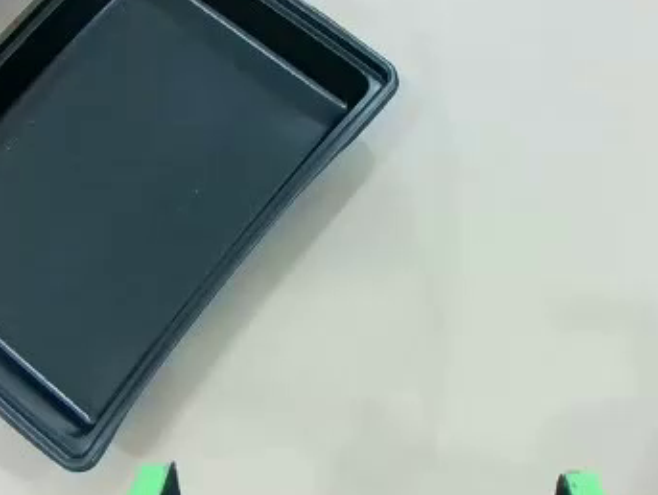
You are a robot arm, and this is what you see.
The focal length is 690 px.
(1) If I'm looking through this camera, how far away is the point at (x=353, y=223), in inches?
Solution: 11 in
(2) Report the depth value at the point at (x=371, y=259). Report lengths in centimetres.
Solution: 27 cm
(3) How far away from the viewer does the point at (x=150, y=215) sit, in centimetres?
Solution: 26 cm
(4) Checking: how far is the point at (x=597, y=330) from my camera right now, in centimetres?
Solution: 28 cm
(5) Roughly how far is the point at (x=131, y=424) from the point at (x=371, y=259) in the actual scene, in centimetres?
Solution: 11 cm
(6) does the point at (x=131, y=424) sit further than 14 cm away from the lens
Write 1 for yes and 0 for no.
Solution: 1
